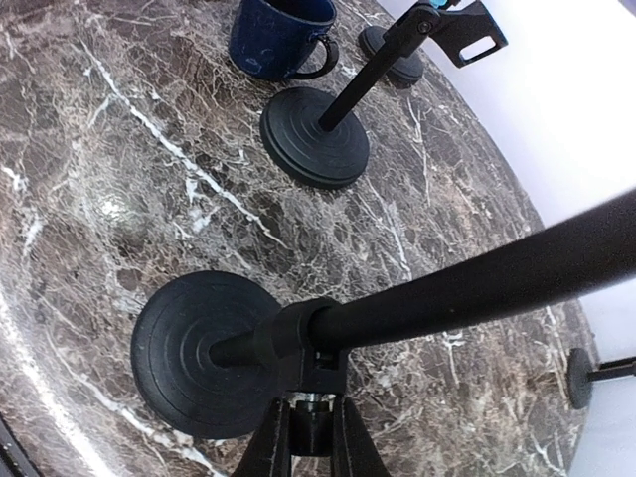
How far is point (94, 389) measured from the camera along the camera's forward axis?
168 mm

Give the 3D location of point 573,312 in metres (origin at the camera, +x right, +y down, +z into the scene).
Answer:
(0.484, 0.134, 0.481)

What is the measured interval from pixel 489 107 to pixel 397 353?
479 millimetres

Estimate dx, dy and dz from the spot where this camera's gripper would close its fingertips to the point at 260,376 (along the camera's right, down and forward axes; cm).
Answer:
(-3.1, 3.6, 11.2)

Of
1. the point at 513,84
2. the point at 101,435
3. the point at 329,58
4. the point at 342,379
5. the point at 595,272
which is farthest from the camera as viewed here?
the point at 513,84

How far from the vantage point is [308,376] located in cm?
8.8

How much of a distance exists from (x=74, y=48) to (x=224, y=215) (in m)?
0.225

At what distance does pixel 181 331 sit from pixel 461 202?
1.164ft

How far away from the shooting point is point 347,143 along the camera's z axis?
0.305 meters

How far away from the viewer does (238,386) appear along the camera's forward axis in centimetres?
19.8

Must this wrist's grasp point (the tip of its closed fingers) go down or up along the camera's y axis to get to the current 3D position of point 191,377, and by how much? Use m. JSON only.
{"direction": "down", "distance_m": 0.032}

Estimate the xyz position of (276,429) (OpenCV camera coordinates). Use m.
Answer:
(-0.008, 0.046, 0.073)

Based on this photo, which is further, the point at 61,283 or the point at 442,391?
the point at 442,391

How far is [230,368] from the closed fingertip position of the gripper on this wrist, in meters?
0.119

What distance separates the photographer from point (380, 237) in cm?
31.3

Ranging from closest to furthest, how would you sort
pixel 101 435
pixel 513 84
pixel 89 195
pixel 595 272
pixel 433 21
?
pixel 595 272, pixel 101 435, pixel 433 21, pixel 89 195, pixel 513 84

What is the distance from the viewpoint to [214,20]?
12.60 inches

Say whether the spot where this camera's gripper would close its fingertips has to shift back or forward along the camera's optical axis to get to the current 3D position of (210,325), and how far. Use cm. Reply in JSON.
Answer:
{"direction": "forward", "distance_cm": 10.8}

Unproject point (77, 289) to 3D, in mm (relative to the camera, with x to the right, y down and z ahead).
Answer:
(-150, 33, 183)

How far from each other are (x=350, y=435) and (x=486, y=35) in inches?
9.52

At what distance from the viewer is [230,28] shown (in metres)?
0.326

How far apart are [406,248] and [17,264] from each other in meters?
0.328

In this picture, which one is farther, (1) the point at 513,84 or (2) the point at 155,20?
(1) the point at 513,84

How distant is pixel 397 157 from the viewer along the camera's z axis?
36.7 cm

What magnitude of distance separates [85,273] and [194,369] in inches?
3.73

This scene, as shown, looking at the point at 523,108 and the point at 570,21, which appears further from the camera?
the point at 523,108

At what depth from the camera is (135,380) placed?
17.7cm
